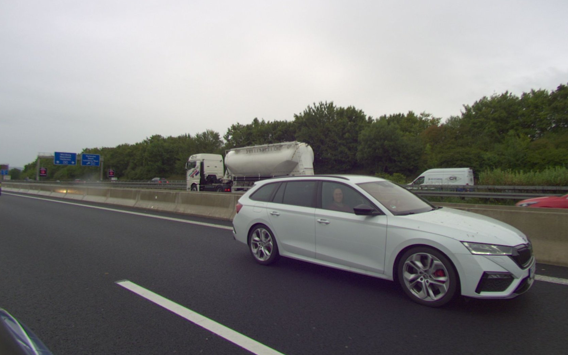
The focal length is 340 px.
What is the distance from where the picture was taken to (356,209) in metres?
4.87

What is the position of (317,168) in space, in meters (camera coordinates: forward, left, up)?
(20.28, -2.04, 0.52)

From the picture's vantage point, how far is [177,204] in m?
13.4

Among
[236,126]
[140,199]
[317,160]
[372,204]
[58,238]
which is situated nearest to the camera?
[372,204]

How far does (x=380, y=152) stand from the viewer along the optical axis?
44910mm

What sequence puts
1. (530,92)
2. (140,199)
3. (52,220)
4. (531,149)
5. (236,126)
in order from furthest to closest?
(236,126) → (530,92) → (531,149) → (140,199) → (52,220)

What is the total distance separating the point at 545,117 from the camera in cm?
3883

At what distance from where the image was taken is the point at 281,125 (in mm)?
67897

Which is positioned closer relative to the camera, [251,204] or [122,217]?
[251,204]

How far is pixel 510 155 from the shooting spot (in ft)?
123

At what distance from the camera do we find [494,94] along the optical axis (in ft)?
148

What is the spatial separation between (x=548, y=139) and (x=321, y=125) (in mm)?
29734

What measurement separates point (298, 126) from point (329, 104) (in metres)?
6.81

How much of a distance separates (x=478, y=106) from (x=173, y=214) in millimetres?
46044

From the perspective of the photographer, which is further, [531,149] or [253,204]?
[531,149]

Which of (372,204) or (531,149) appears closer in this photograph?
(372,204)

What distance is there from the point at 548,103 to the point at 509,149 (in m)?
10.8

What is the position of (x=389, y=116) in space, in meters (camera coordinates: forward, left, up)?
(58.72, -18.67, 10.55)

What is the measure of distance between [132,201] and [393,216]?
14.4 m

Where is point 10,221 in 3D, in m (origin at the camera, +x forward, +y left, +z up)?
(12.03, 9.44, -1.46)

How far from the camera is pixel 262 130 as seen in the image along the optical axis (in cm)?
6661

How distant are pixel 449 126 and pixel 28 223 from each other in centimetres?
4856

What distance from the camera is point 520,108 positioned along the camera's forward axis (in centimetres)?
4250
